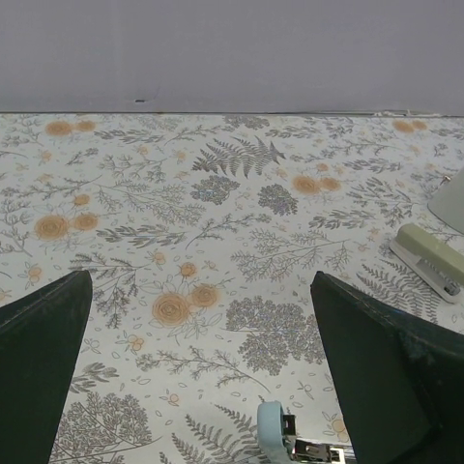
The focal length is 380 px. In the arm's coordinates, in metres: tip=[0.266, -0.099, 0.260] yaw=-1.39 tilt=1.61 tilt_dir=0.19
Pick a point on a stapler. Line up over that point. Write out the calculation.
Stapler: at (436, 261)
Going straight down, the gripper lands at: (164, 439)
Offset right in the picture ≈ 0.304 m
Offset up in the picture ≈ 0.191 m
Picture right, in the arm's axes = (cos(yaw), sin(yaw)) = (cos(-1.39), sin(-1.39)) = (0.180, -0.984)
Picture up, in the arm's axes = (-sin(yaw), cos(yaw)) = (0.984, 0.180)
Move = offset right · picture right + offset up · picture up = 0.304 · (0.180, -0.984) + 0.191 · (0.984, 0.180) = (0.243, -0.265) m
Goal = tip + move = (0.266, -0.099) + (0.243, -0.265) = (0.509, -0.364) m
Length of the move = √(0.243² + (-0.265)²) = 0.360 m
Lined up to begin with (within 0.02 m)? 0.360 ≥ 0.02, so no
